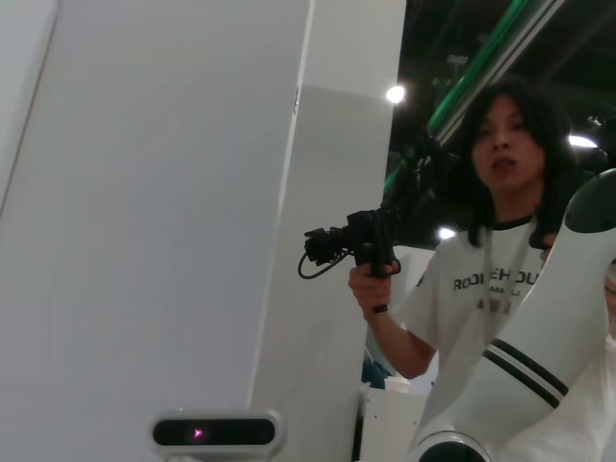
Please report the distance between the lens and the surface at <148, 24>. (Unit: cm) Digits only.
92.4
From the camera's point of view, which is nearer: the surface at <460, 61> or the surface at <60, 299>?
surface at <60, 299>
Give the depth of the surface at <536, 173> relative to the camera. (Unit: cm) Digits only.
109.1
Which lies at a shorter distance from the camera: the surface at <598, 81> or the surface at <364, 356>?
surface at <364, 356>
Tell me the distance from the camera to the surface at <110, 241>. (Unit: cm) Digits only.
84.3
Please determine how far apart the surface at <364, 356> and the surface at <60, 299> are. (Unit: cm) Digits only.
128.1
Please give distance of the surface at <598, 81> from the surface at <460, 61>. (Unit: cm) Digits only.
95.5
